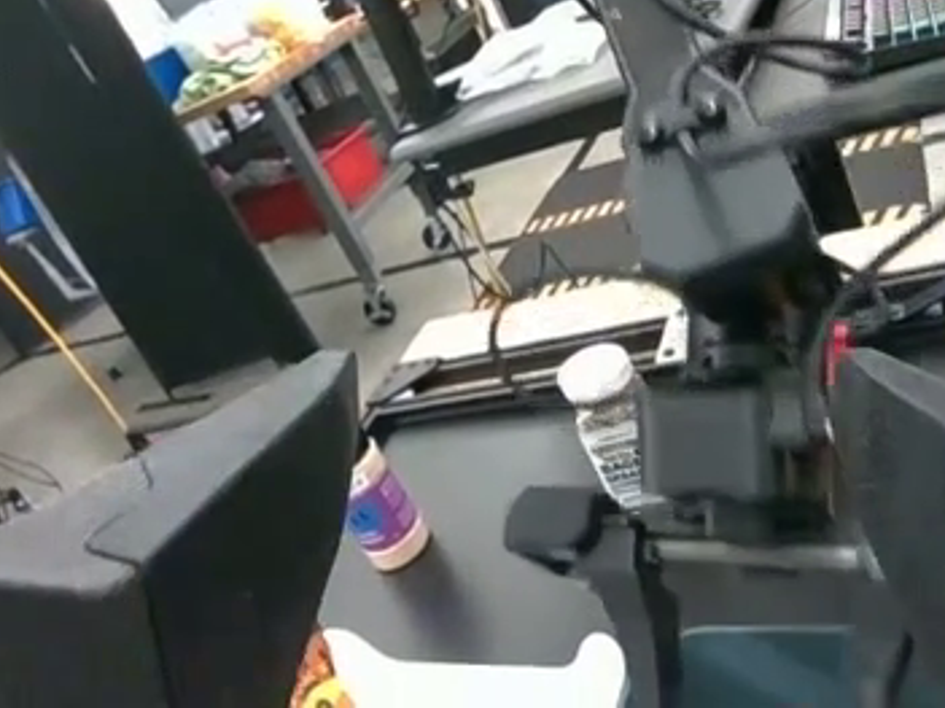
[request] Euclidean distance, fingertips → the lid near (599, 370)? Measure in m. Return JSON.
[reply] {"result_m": 0.44}
